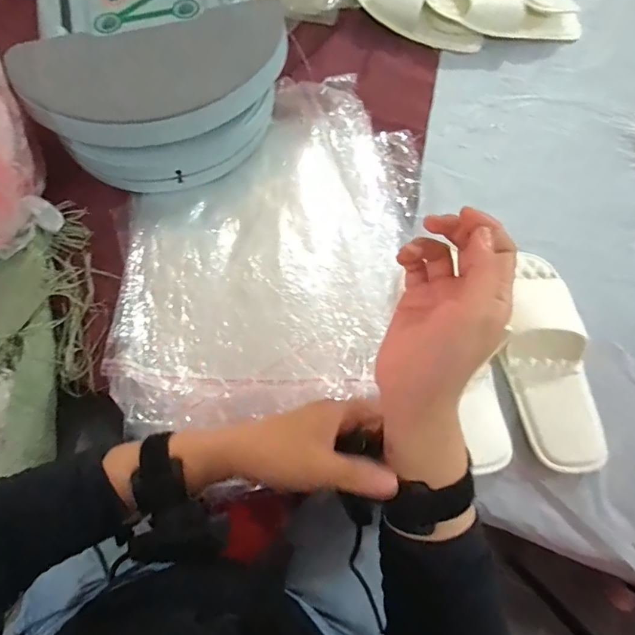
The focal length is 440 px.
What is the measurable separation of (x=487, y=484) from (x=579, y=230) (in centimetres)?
35.5

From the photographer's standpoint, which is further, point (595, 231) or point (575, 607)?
point (575, 607)

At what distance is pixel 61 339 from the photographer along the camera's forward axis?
479mm

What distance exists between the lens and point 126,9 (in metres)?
0.571

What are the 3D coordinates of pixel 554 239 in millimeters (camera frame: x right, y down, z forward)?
(309, -104, 603)

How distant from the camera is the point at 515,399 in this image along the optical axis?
0.514 metres

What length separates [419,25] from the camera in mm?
670

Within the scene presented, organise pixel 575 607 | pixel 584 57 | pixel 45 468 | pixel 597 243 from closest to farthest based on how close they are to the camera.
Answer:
pixel 45 468
pixel 597 243
pixel 584 57
pixel 575 607

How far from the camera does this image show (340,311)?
1.606 feet

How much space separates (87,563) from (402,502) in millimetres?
372

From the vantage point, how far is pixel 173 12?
0.575 metres

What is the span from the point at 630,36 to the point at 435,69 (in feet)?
1.037

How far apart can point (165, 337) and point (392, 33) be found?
1.875ft

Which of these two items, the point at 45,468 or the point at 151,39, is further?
the point at 151,39

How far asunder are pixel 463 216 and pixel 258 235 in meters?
0.280

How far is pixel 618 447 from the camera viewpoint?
517 mm

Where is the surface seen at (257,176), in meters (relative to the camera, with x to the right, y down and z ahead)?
(-0.078, -0.181, 0.559)

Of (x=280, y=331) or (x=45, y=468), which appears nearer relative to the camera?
(x=45, y=468)

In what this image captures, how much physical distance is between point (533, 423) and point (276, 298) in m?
0.310

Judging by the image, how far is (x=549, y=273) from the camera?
554 mm

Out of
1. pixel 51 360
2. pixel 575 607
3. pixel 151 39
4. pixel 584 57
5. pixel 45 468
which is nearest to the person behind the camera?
pixel 45 468

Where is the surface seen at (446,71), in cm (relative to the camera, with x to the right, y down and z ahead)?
(19.3, -37.0, 66.7)

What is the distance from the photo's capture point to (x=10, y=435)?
1.434ft
